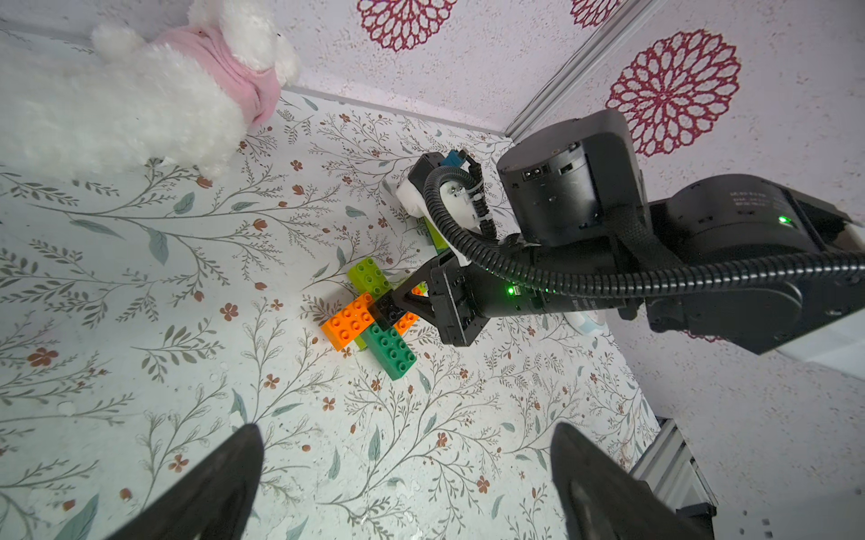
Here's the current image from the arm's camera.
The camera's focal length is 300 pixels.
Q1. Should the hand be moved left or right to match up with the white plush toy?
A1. Left

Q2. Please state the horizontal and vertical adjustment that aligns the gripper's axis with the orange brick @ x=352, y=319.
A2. Left: 6.5 centimeters and down: 11.1 centimeters

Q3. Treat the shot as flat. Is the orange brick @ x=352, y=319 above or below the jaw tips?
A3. Above

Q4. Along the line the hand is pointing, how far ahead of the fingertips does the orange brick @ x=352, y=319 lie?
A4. 21.2 centimeters

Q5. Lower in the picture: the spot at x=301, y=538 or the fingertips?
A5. The spot at x=301, y=538

